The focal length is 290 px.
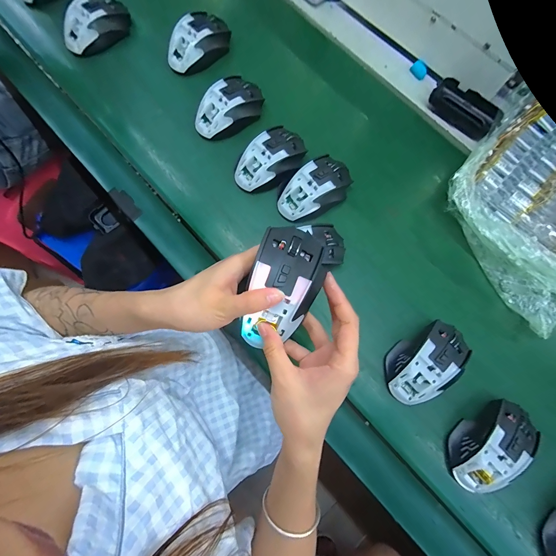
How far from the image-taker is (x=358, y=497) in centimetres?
100.6

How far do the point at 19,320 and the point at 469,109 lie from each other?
663mm

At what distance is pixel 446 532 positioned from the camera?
33.9cm

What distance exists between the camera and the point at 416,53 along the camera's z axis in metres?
0.47

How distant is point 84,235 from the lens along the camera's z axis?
0.63 meters

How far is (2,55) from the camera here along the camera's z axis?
20.37 inches

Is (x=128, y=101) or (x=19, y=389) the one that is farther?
(x=128, y=101)

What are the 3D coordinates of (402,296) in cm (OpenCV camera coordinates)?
(18.0, 2.7, 41.6)

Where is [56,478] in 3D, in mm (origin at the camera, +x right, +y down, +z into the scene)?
(-143, 129, 186)

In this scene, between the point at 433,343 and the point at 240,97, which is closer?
the point at 433,343

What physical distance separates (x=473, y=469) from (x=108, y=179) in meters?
0.62

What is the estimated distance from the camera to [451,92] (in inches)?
18.17

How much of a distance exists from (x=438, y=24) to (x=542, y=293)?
1.339ft

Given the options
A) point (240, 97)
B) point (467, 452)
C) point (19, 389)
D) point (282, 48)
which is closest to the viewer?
point (19, 389)

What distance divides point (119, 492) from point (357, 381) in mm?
281

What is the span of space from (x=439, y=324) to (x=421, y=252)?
0.12m

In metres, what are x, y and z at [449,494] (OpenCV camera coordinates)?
(0.213, 0.268, 0.357)

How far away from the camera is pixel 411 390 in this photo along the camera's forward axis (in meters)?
0.36

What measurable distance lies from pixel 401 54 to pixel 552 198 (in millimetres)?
333

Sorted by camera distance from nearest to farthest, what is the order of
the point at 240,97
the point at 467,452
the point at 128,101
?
the point at 467,452
the point at 240,97
the point at 128,101

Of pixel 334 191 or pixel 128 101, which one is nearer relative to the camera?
pixel 334 191

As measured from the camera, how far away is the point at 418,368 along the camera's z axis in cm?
35.3

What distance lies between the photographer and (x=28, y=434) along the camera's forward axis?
0.18m
